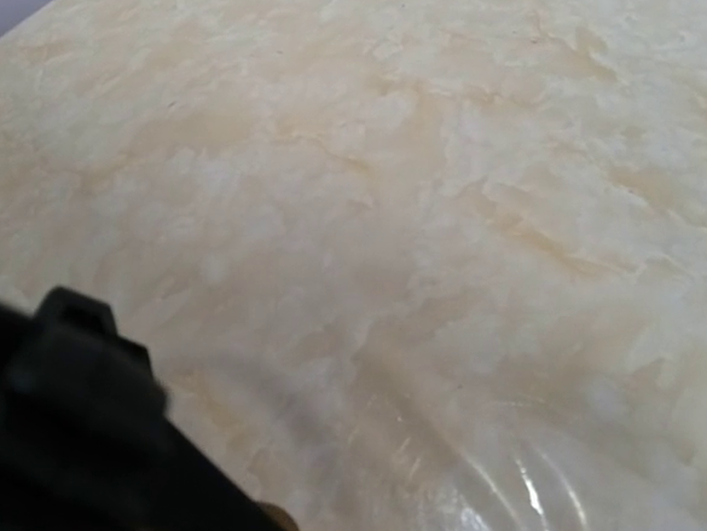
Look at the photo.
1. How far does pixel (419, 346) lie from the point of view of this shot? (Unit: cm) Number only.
23.3
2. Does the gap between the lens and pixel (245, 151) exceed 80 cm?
no
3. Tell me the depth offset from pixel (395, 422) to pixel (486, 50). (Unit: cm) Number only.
10.7
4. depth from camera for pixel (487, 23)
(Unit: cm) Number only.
33.8
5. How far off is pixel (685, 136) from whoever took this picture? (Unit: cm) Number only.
26.2
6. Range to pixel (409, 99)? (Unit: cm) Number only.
31.4
